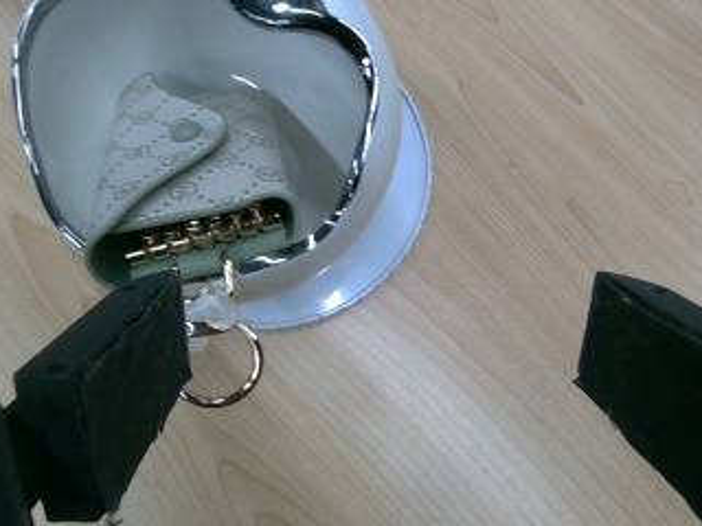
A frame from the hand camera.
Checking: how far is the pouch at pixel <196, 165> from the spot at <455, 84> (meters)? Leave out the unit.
0.177

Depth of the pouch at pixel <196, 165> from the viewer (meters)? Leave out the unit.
0.155

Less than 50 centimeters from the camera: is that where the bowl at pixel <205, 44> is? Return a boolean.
true

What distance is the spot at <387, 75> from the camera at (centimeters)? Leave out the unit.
14.9

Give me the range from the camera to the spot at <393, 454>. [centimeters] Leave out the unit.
22.0

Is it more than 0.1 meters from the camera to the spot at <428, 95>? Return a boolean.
true

